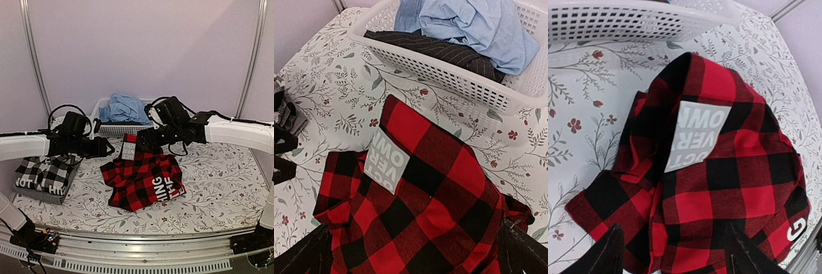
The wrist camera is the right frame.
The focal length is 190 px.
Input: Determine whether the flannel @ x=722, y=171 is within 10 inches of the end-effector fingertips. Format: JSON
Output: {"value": true}
